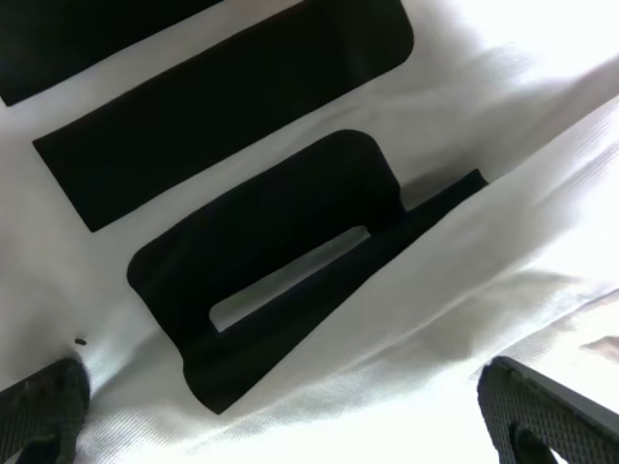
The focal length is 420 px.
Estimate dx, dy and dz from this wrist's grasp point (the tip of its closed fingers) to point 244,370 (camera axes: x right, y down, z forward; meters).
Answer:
(-0.009, -0.001, 0.004)

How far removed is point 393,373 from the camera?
105 millimetres

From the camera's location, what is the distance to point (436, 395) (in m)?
0.109

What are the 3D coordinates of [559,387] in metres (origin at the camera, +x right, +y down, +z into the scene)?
(0.046, 0.029, 0.079)

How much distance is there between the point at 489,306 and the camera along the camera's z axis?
0.107 m

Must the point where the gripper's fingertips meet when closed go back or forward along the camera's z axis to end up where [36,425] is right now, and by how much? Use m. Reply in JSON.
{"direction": "back", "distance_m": 0.021}

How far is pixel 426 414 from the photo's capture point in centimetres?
11.1

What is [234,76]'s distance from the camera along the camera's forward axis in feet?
0.295

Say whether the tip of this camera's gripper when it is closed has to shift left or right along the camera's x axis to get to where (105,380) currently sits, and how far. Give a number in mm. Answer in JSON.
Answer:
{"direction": "left", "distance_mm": 41}

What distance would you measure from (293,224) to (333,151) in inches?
0.76

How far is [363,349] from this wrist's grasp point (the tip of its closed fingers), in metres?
0.021

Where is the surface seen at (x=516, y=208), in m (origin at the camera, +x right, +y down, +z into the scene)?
(0.051, -0.006, 0.106)

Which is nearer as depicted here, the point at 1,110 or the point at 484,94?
the point at 1,110

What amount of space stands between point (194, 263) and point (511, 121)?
8.5cm

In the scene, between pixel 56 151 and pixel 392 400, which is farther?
pixel 392 400

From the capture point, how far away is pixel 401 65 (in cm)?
9.8

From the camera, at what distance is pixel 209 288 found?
0.317ft

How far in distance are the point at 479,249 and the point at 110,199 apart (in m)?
0.087

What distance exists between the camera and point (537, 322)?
112 millimetres

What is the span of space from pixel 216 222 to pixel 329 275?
0.030 metres

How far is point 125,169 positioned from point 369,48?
2.39 inches

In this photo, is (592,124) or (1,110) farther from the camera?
(592,124)

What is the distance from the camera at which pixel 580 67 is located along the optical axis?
109 millimetres

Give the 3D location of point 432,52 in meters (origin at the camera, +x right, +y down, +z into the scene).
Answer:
(0.029, -0.042, 0.100)

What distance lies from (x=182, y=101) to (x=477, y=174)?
0.073 meters
